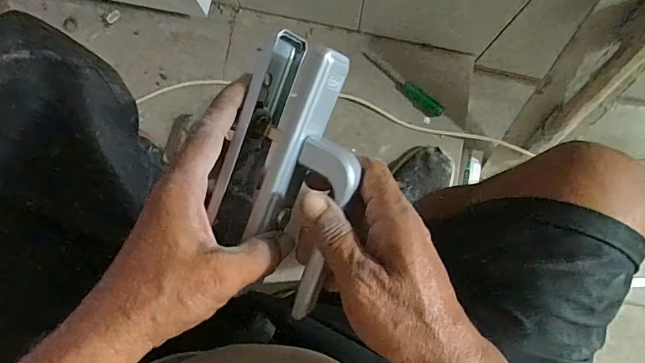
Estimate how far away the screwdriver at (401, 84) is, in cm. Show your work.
Opposite edges: (363, 52), (440, 116)
Real size across the view: about 19.8 cm
Size in pixels = sqrt((440 - 363)^2 + (116 - 52)^2) = 100 px
Focal length: about 450 px
Depth = focal length * real size / size in pixels = 450 * 19.8 / 100 = 89.1 cm
